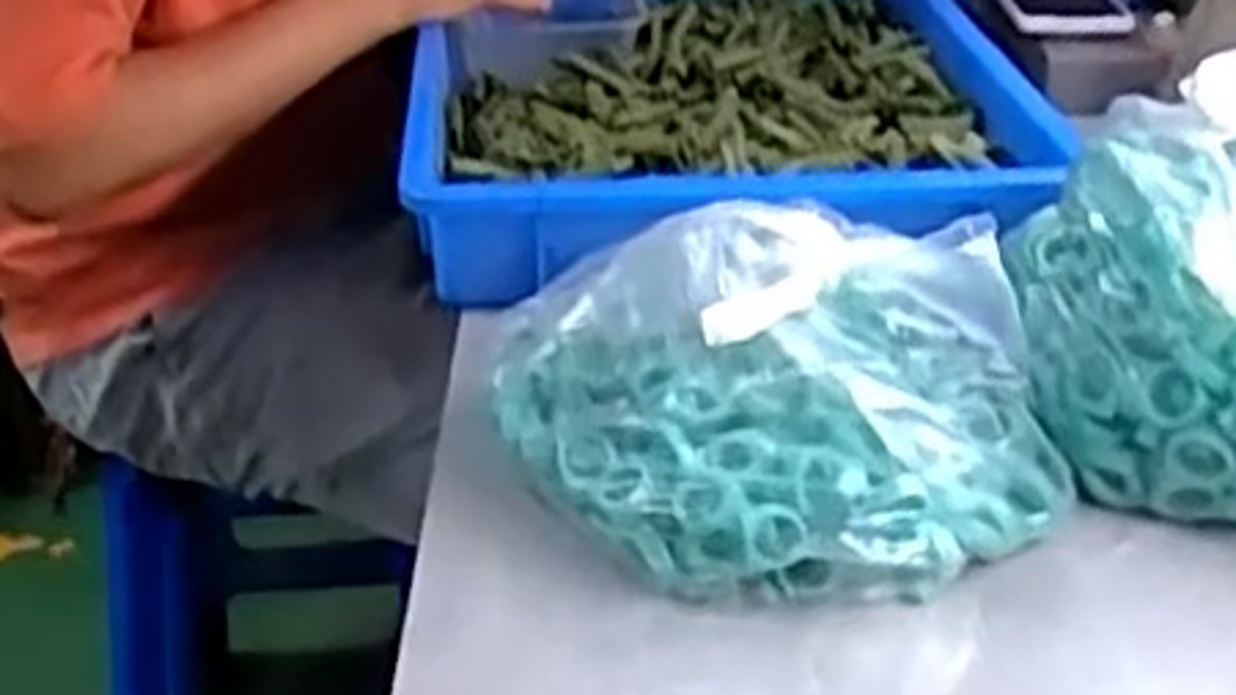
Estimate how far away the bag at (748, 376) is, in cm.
71.2
